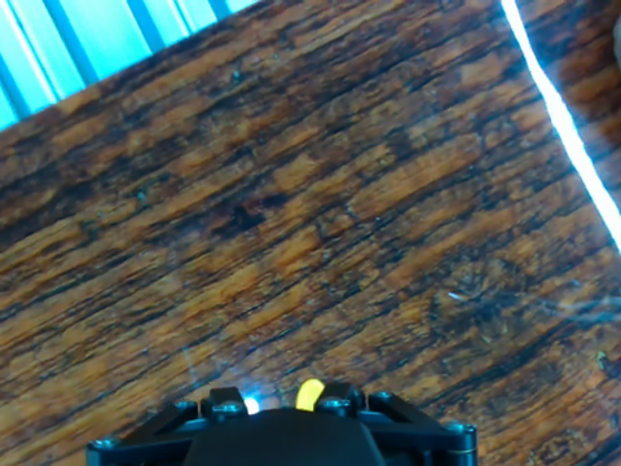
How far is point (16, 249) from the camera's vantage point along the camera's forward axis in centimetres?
30.4

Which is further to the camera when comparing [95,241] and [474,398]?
[474,398]

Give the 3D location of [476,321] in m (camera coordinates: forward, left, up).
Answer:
(0.347, -0.097, -0.052)

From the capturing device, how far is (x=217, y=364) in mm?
324

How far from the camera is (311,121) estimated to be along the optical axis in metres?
0.326

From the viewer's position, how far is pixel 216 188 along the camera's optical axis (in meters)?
0.319

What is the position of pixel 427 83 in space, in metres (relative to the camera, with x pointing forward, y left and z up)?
(0.335, -0.066, 0.084)

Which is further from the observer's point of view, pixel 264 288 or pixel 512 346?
pixel 512 346

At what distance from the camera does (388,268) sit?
1.107ft

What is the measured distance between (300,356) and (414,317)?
7.0 centimetres

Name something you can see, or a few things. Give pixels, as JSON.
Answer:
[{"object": "ring", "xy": [308, 391]}]

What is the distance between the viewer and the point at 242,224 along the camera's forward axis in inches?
12.70

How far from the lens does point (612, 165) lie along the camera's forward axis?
356mm

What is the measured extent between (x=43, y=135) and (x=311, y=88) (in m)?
0.145

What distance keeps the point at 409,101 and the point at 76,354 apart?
230 mm

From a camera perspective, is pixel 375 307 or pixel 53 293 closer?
pixel 53 293

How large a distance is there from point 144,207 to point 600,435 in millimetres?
305

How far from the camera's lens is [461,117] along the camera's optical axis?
1.113ft
